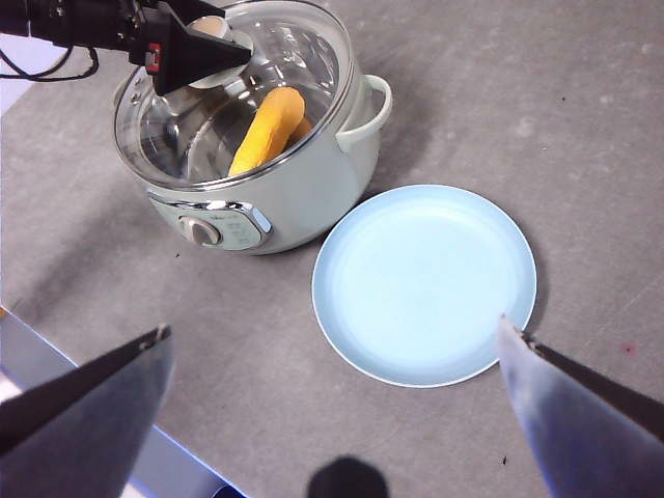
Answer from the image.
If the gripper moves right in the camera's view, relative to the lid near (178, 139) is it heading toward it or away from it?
away from it

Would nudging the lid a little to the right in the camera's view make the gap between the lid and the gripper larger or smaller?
smaller

